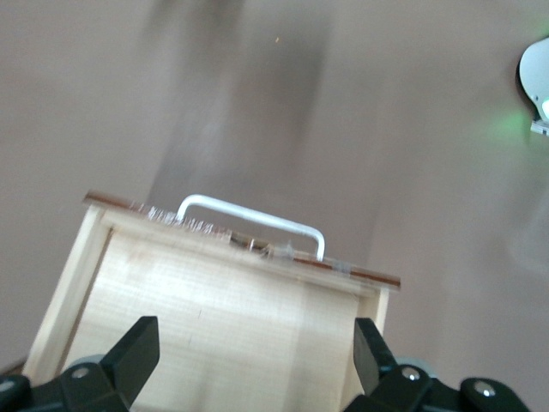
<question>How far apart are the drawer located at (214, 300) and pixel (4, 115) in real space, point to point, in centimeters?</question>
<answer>41.2</answer>
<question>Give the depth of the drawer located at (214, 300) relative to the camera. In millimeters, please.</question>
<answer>365</answer>
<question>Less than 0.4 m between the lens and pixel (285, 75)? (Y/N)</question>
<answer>N</answer>
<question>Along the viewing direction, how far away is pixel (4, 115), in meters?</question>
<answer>0.471</answer>
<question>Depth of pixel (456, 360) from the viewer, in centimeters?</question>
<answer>53.7</answer>
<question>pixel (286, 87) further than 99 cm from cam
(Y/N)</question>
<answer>N</answer>
